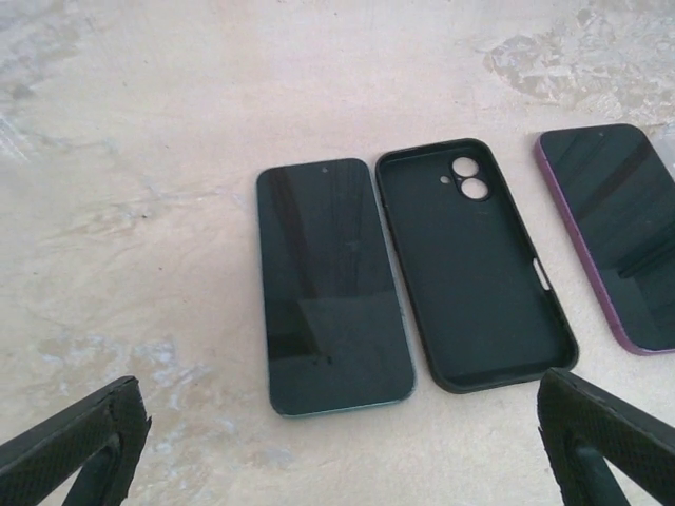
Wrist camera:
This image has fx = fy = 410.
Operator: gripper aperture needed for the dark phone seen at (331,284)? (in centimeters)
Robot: Probably around 6.8 cm.
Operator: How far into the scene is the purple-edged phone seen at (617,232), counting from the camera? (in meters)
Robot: 0.231 m or so.
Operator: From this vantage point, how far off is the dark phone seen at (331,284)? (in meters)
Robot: Depth: 0.218 m.
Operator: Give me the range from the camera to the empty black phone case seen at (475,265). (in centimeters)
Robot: The depth is 22.7 cm.
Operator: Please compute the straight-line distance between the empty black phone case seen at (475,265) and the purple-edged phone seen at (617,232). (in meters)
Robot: Around 0.085 m.
